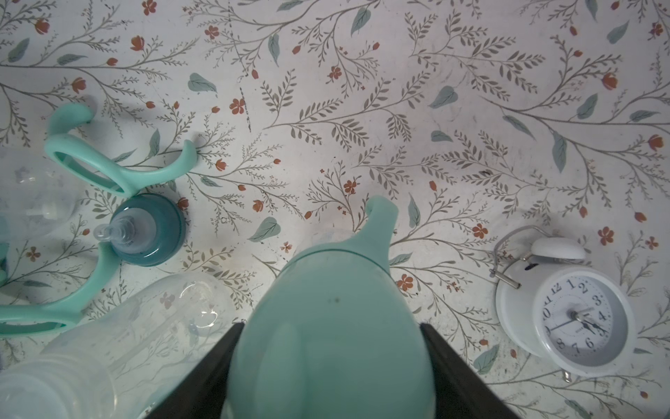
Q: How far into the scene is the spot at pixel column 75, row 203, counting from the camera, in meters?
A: Approx. 0.237 m
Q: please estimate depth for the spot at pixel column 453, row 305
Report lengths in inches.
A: Approx. 9.4 in
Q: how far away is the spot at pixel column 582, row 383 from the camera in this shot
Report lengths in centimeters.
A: Approx. 23.4 cm
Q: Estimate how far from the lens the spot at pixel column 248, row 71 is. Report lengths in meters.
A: Approx. 0.251 m
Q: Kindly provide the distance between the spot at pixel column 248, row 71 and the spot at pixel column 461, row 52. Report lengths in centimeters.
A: Approx. 22.9 cm
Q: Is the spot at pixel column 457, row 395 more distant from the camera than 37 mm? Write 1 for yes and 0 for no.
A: 1
